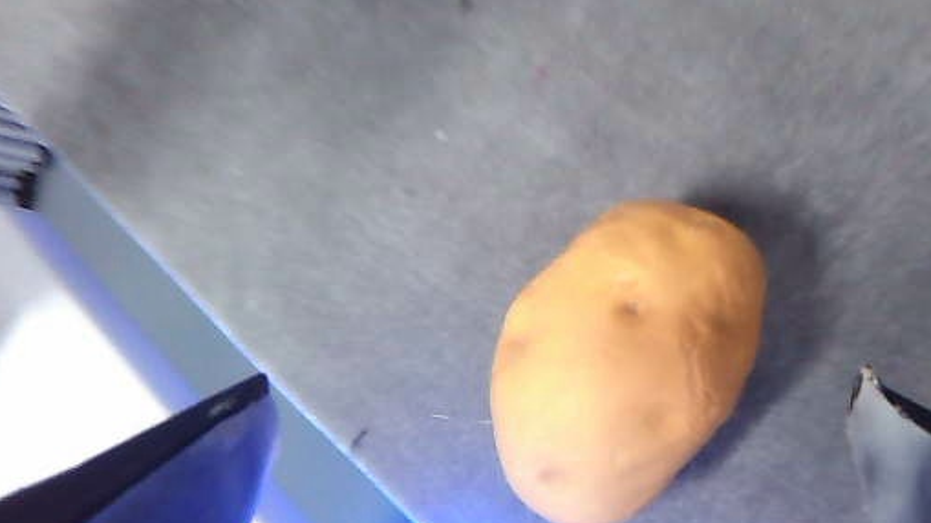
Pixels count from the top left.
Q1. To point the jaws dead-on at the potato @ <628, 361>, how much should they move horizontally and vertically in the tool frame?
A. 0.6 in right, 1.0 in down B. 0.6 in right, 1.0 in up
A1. A.

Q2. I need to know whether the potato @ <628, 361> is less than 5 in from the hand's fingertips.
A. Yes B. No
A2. A.

